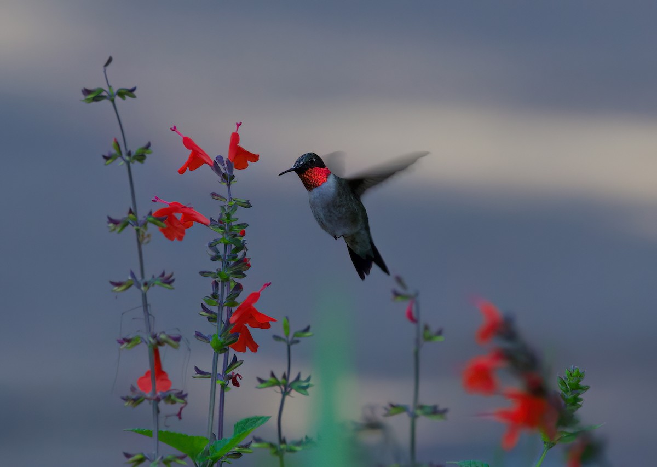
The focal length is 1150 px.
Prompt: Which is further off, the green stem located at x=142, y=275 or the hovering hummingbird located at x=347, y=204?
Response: the hovering hummingbird

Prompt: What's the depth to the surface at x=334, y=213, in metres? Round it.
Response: 0.60 m

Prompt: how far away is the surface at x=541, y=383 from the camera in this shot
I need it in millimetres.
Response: 362 mm

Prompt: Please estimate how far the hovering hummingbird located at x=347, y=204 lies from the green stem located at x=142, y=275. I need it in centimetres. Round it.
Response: 17 cm

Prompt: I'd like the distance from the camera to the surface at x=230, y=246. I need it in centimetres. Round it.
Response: 49 cm

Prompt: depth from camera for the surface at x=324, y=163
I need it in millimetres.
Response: 609 mm

